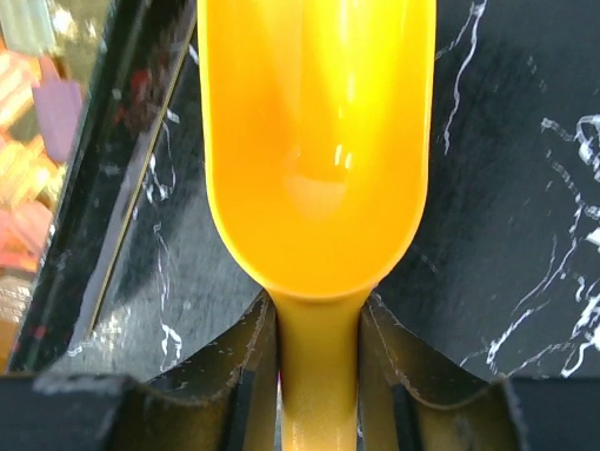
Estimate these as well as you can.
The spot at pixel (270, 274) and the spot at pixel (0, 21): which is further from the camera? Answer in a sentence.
In terms of distance to the camera, between the spot at pixel (270, 274) and the spot at pixel (0, 21) the larger belongs to the spot at pixel (0, 21).
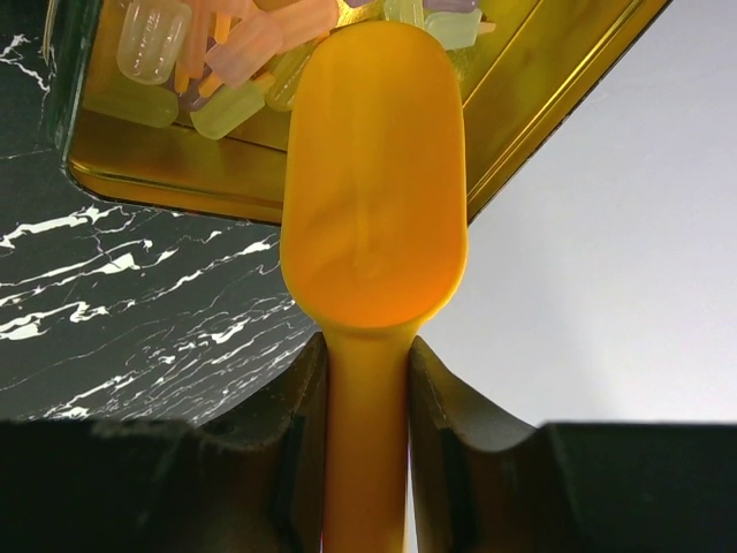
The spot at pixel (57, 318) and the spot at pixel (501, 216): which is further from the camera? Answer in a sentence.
In terms of distance to the camera, between the spot at pixel (57, 318) and the spot at pixel (501, 216) the larger belongs to the spot at pixel (501, 216).
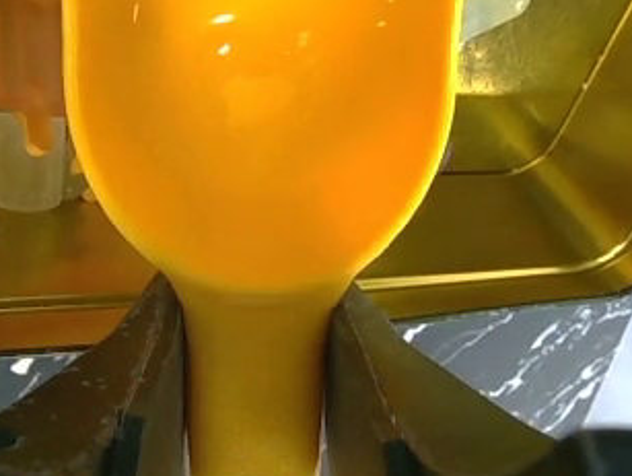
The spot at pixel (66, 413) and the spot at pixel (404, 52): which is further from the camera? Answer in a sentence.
In terms of distance to the camera, between the spot at pixel (66, 413) and the spot at pixel (404, 52) the larger belongs to the spot at pixel (404, 52).
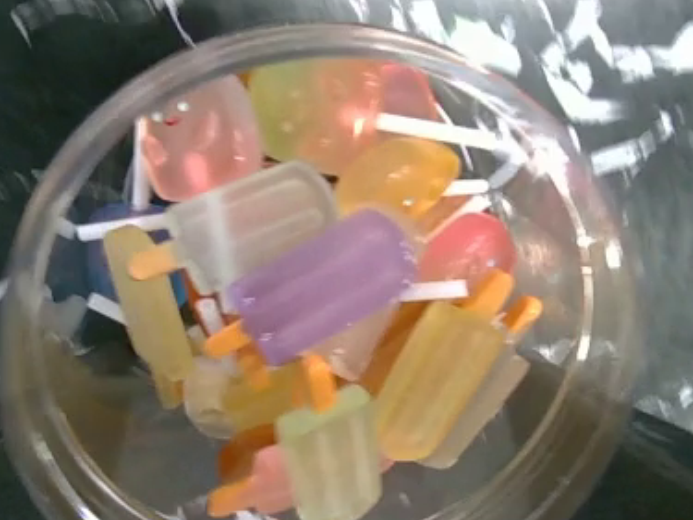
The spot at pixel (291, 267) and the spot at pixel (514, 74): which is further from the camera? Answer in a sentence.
In terms of distance to the camera, between the spot at pixel (291, 267) and the spot at pixel (514, 74) the larger belongs to the spot at pixel (514, 74).
